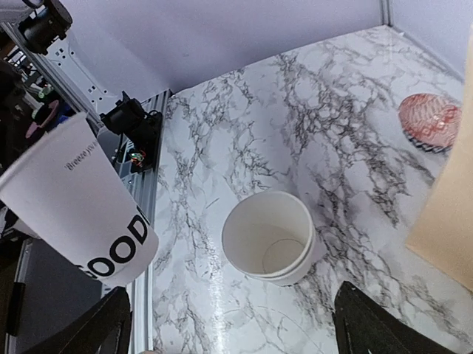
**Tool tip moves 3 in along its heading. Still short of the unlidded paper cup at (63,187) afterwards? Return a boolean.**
false

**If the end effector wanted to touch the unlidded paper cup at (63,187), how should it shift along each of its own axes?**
97 mm left, 26 mm up and 49 mm forward

